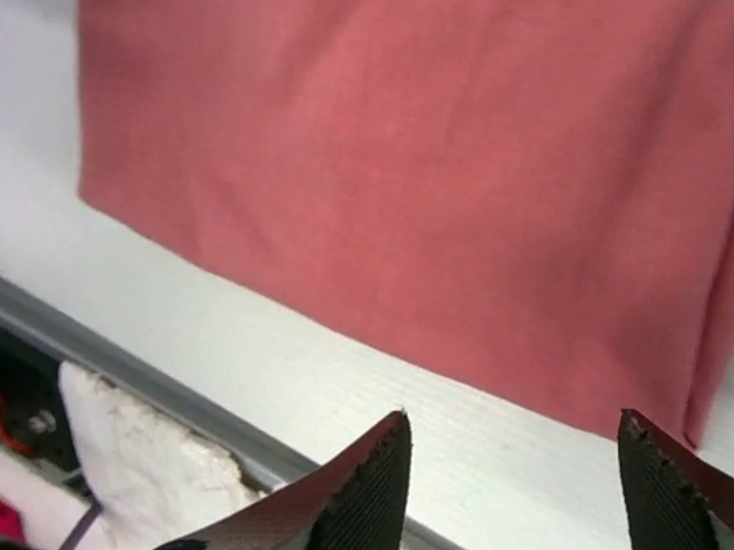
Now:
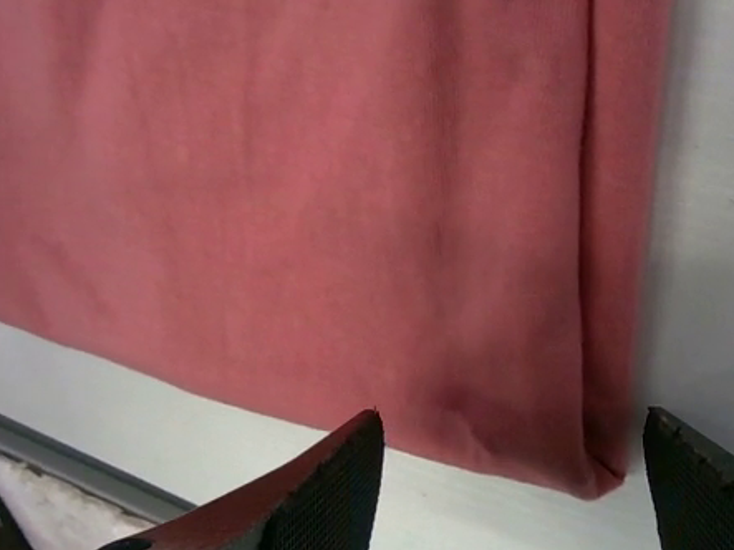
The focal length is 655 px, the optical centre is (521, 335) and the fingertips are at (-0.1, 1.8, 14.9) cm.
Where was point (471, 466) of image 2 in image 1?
[576, 423]
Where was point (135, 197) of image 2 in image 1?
[332, 157]
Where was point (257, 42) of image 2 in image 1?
[486, 57]
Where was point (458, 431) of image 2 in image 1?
[566, 393]
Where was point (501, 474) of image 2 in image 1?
[601, 434]
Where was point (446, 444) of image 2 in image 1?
[557, 403]
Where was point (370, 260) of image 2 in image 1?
[531, 243]
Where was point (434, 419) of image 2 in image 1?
[552, 382]
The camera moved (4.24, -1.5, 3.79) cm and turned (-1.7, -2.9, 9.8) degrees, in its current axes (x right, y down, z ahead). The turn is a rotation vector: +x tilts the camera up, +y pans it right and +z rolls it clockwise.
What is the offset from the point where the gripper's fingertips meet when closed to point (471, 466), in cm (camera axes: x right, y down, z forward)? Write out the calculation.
In image 1: (576, 423)
Lens distortion: small
Without the rotation = (576, 423) rotated by (1.7, 2.9, -9.8) degrees = (622, 390)
Parallax in x = 622 - 471 = 151 px
Pixels from centre = 622 - 521 = 101 px
Depth = (focal length × move right - pixels from centre × move ahead) / parallax = (655 × 4.24 - 101 × 3.79) / 151 = (2777.2 - 382.79) / 151 = 2394.41 / 151 = 15.9 cm
Right of the camera = (x - centre x) × depth / focal length = (471 - 521) × 15.9 / 655 = -1.2 cm
Down from the camera = (y - centre y) × depth / focal length = (466 - 335) × 15.9 / 655 = 3.2 cm
Offset = (right, down, depth) - fingertips = (-1.2, 3.2, 15.9) - (-0.1, 1.8, 14.9) = (-1.1, 1.4, 1.0) cm
If I closed now, would that point be between the fingertips? maybe
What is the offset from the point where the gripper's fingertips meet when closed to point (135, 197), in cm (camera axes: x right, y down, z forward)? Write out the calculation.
In image 1: (332, 157)
Lens distortion: small
Without the rotation = (332, 157) rotated by (1.7, 2.9, -9.8) degrees = (337, 171)
Parallax in x = 337 - 135 = 202 px
Pixels from centre = 337 - 521 = -184 px
Depth = (focal length × move right - pixels from centre × move ahead) / parallax = (655 × 4.24 - (-184) × 3.79) / 202 = (2777.2 - (-697.36)) / 202 = 3474.56 / 202 = 17.2 cm
Right of the camera ≈ -10.3 cm
Down from the camera ≈ -3.7 cm
Offset = (right, down, depth) - fingertips = (-10.3, -3.7, 17.2) - (-0.1, 1.8, 14.9) = (-10.2, -5.5, 2.3) cm
If I closed now, would that point be between the fingertips? no
